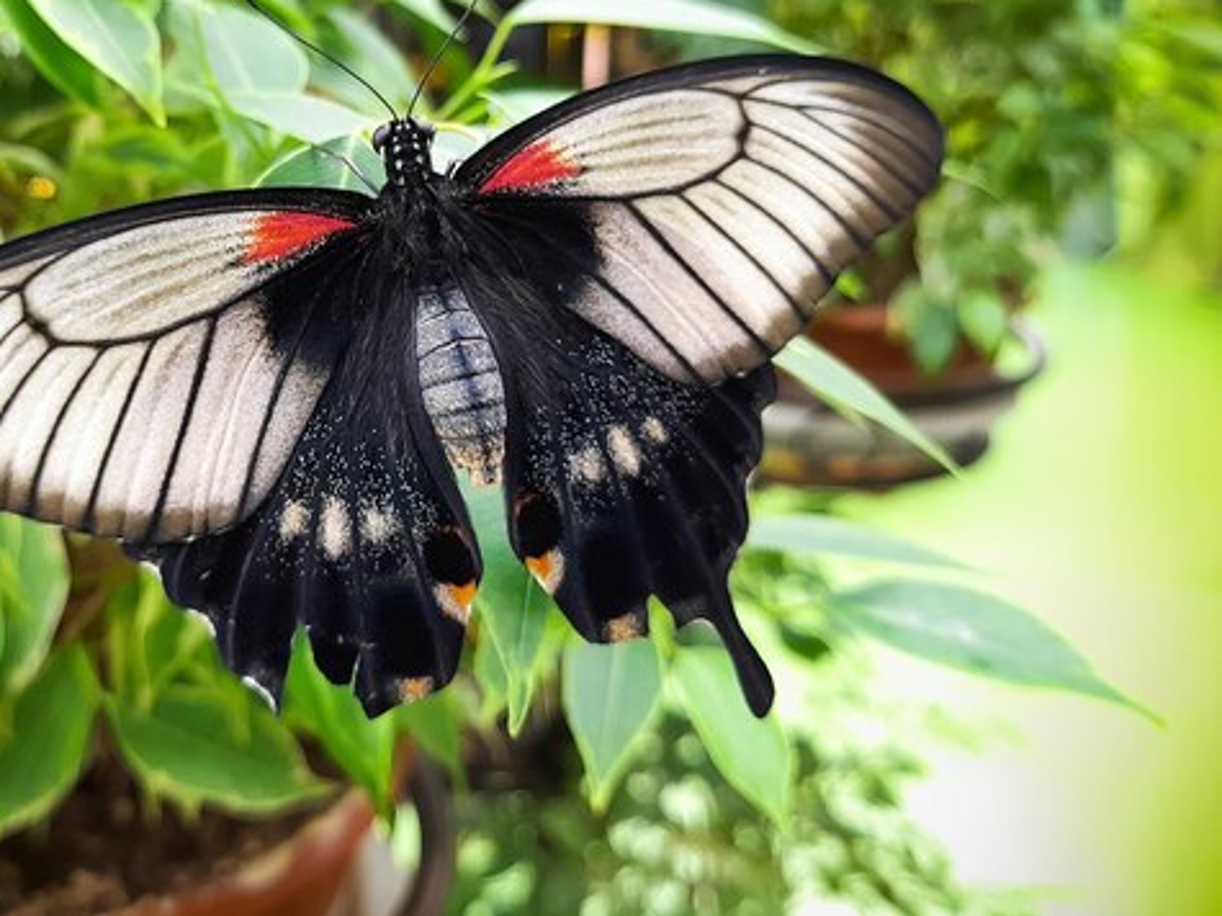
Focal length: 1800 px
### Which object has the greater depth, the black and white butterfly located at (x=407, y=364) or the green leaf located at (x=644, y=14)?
green leaf

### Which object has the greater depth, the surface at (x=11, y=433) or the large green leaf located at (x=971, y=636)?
large green leaf located at (x=971, y=636)

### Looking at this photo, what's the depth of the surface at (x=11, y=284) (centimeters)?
19.2

